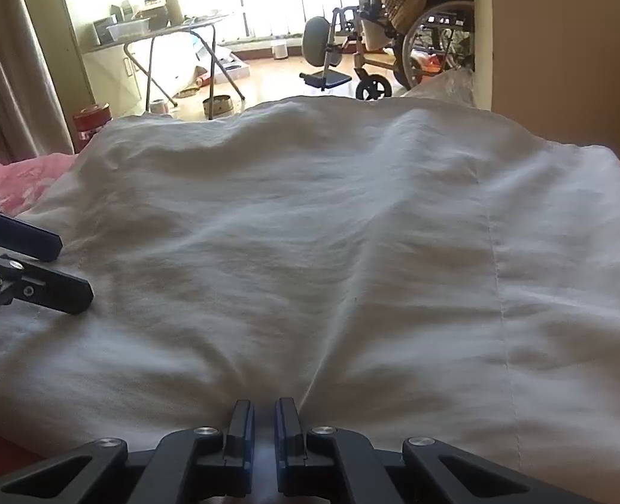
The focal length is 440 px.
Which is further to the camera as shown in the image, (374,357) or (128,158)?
(128,158)

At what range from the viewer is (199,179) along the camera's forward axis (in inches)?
10.98

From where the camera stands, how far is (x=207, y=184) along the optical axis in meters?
0.274

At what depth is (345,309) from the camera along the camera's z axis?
177 mm

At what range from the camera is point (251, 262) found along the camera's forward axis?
0.211m

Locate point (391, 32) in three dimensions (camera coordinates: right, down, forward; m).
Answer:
(0.313, -0.816, 1.501)

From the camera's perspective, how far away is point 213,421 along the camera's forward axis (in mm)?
144

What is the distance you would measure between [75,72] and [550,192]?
1.866 metres

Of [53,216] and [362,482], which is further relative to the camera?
[53,216]

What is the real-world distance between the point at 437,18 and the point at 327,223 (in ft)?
4.836

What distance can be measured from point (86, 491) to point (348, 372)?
0.352 ft

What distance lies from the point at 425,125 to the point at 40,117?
1.553 metres

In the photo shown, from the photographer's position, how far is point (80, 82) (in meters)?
1.600

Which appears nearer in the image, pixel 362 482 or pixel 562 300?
pixel 362 482

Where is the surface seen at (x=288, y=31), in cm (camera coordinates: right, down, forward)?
(-11.1, -147.8, 273.9)

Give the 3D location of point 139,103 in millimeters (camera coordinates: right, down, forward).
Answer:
(-812, -748, 2000)

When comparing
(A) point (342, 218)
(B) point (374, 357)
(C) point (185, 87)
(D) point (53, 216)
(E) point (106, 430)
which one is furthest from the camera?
(C) point (185, 87)

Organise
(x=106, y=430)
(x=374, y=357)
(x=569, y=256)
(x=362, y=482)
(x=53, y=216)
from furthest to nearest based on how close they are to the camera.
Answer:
(x=53, y=216) → (x=569, y=256) → (x=374, y=357) → (x=106, y=430) → (x=362, y=482)

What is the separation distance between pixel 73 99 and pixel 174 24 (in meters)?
0.524

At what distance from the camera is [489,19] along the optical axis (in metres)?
1.020

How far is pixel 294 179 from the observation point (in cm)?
26.7

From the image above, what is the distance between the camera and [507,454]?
0.119 metres

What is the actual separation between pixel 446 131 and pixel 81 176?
0.261 metres
